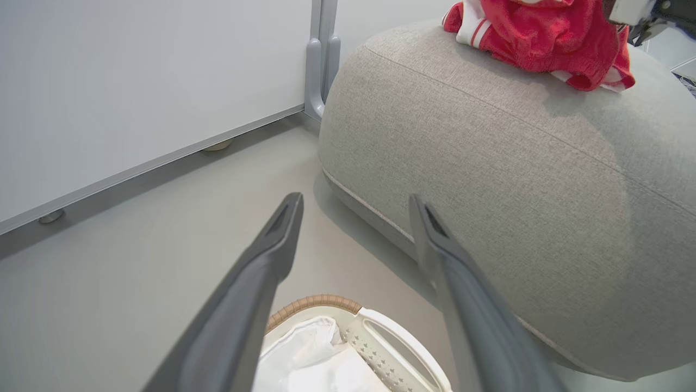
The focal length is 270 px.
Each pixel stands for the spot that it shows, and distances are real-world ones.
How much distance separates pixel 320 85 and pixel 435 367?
664 millimetres

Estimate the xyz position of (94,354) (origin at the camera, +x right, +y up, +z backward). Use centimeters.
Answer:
(-33.2, -22.0, -31.8)

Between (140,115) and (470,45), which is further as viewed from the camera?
(140,115)

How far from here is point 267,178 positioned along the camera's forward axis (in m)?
0.59

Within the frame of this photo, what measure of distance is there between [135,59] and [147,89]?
4.6cm

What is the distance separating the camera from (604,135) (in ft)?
0.83

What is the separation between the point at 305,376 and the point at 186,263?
0.27 m

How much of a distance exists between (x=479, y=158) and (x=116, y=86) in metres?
0.50

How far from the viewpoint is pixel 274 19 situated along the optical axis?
50.7 centimetres

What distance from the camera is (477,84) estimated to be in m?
0.30

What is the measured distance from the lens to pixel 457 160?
301 millimetres

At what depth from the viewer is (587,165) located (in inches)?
9.75

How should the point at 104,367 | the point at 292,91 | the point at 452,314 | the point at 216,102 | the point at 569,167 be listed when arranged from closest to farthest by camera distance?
the point at 452,314 → the point at 569,167 → the point at 104,367 → the point at 216,102 → the point at 292,91

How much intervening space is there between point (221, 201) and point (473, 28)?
51.0cm

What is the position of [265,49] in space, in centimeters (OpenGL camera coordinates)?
(-16.9, 27.6, -52.8)

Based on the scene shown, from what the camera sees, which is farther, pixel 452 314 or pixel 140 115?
pixel 140 115

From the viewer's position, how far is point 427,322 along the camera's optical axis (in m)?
0.43

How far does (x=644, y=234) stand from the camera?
9.04 inches

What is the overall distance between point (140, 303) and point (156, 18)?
415 millimetres

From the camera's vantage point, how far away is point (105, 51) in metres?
0.34

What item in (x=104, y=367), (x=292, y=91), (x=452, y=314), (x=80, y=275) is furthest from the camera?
(x=292, y=91)

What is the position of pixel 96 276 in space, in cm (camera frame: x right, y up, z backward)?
(-38.8, -13.9, -38.3)

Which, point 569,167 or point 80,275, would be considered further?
point 80,275
